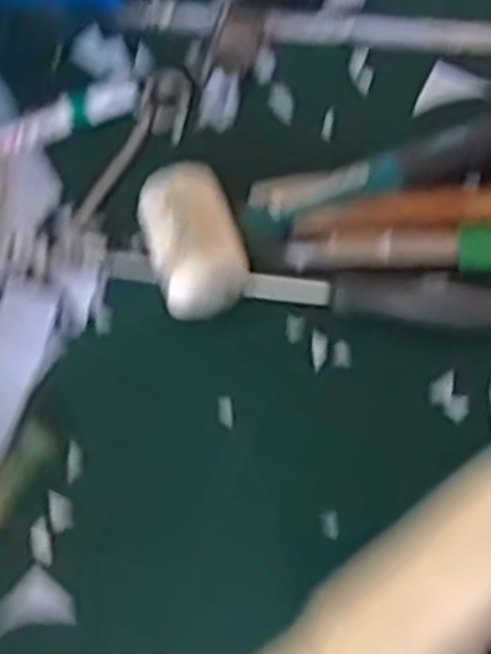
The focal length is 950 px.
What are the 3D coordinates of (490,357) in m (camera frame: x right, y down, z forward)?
(0.140, 0.017, 0.534)

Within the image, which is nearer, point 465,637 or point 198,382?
point 465,637

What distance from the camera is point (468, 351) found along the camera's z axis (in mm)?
535

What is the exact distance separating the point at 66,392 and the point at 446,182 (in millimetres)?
252

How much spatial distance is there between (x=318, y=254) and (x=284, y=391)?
0.083m

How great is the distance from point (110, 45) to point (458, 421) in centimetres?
31.2

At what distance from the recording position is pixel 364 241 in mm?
557

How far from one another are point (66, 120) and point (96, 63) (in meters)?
0.046

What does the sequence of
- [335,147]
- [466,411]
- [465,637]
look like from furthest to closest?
[335,147] → [466,411] → [465,637]

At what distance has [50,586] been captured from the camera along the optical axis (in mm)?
524

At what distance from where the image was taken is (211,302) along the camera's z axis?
52.1 cm

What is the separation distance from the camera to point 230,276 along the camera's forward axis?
1.702ft

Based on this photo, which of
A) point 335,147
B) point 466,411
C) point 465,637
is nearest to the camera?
point 465,637

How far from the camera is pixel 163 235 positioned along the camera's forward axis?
1.704 feet

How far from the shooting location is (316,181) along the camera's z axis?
540 mm

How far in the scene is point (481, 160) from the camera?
1.782 ft

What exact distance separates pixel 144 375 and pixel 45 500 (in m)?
0.087

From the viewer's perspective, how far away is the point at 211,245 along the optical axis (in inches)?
20.37

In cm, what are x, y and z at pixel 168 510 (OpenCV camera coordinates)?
(-4.3, 10.2, 54.1)

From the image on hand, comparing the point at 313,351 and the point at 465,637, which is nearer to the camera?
the point at 465,637

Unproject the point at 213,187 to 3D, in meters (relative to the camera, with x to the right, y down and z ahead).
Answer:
(-0.018, -0.080, 0.540)

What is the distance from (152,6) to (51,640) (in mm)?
381

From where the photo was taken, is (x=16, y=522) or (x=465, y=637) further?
(x=16, y=522)
